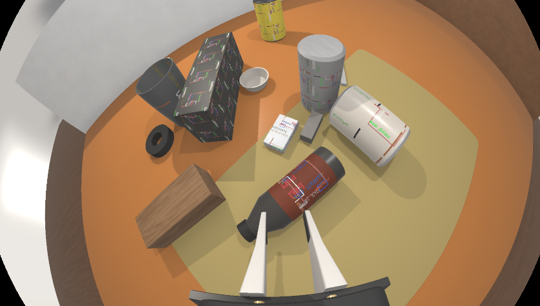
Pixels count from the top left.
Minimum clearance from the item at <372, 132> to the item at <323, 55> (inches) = 0.6 inches
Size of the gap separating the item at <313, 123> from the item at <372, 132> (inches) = 0.5 inches
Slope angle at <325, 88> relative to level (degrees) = 90 degrees
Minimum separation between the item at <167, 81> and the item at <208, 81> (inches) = 0.5 inches
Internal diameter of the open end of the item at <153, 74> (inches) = 3.3 inches
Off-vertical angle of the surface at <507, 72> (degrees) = 1 degree
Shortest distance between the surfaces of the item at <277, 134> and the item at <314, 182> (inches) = 1.5 inches
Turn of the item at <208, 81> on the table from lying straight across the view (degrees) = 89 degrees
